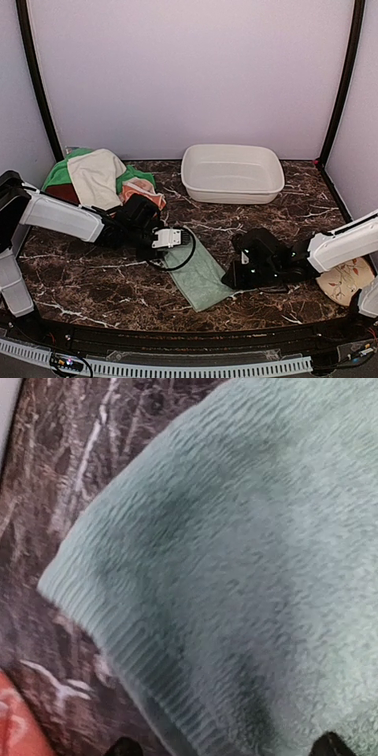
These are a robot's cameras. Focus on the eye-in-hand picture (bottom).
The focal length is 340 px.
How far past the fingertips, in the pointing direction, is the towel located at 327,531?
0.030 metres more.
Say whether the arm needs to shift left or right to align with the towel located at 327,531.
I'm going with right.
